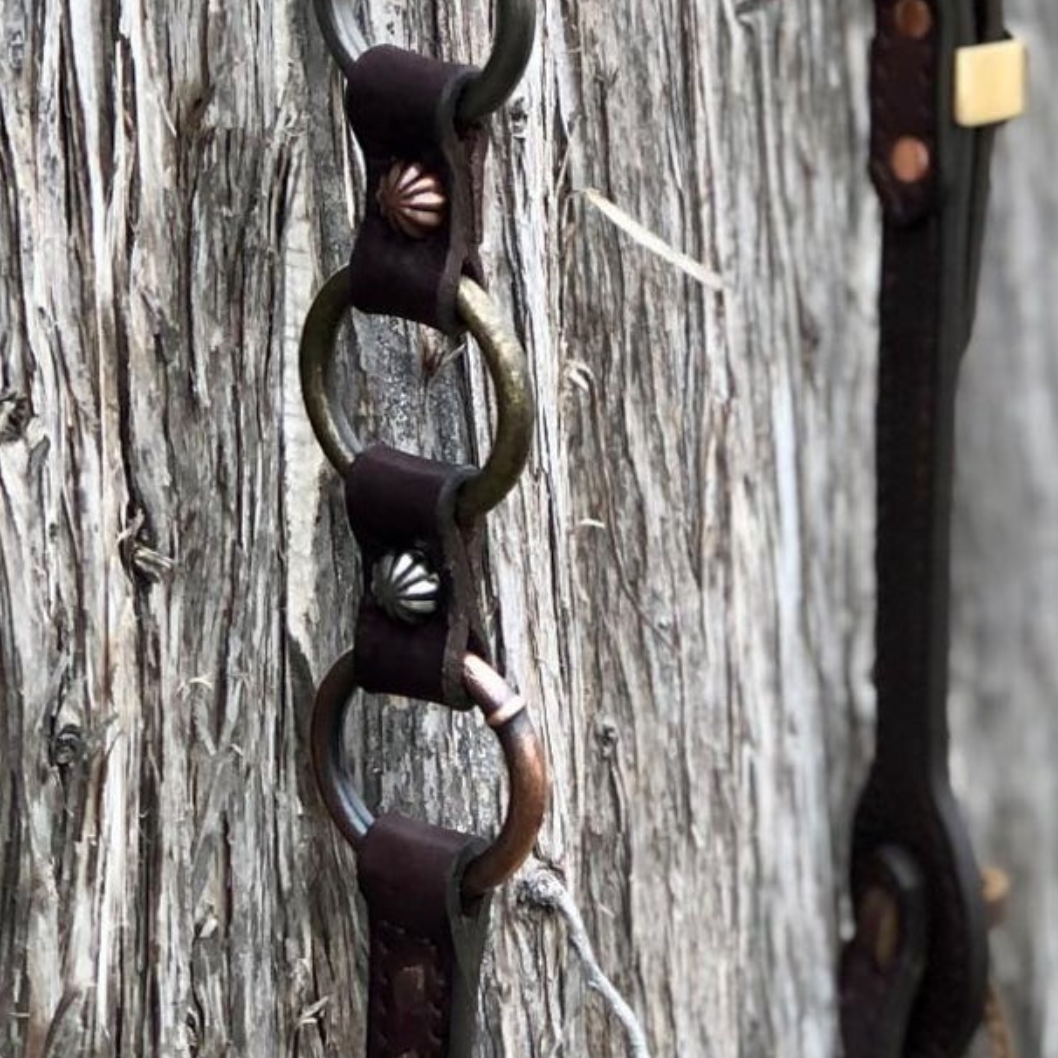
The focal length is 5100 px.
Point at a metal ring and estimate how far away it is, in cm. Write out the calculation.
Location: (491, 355)
Endpoints: (295, 344), (531, 428)
Span in the image = sqrt((531 - 295)^2 + (428 - 344)^2) = 251 px
Physical span: about 4.2 cm
Depth = focal length * physical span / span in the image = 5100 * 4.2 / 251 = 85.3 cm
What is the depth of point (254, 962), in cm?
90.9
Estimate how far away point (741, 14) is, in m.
0.995
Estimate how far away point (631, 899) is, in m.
0.989
